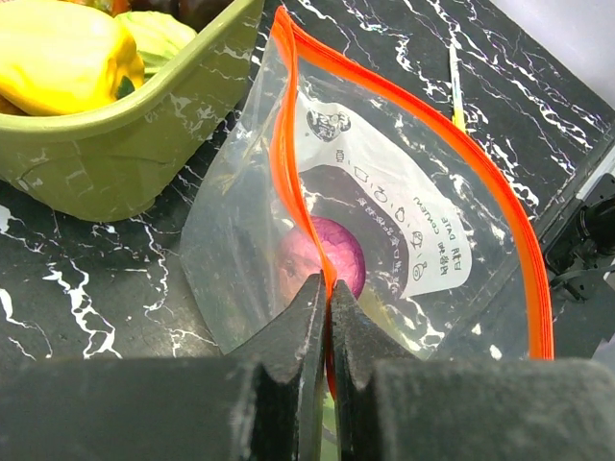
The spot at (171, 172) appears at a camera distance of 36 centimeters.
The spot at (214, 336) appears at a camera distance of 35 centimeters.
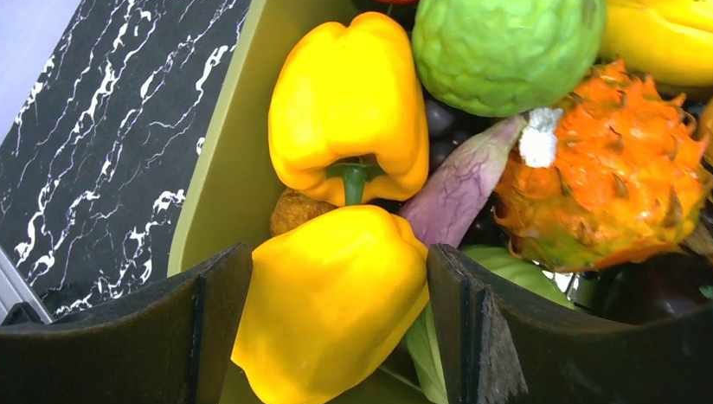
The spot at (343, 148) appears at a camera distance of 15 centimeters.
The spot at (43, 372) appears at a camera distance of 5 centimeters.
